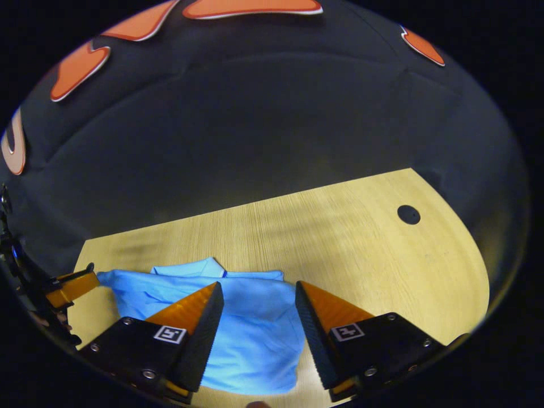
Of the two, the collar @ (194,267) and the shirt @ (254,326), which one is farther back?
The collar.
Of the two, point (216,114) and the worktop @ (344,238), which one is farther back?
The worktop @ (344,238).
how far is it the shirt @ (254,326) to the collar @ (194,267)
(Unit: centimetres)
16.2 centimetres.
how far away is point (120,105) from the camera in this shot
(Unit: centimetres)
13.6 centimetres.
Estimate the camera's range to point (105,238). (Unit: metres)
0.402 metres.
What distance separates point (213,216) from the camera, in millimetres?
401 millimetres.
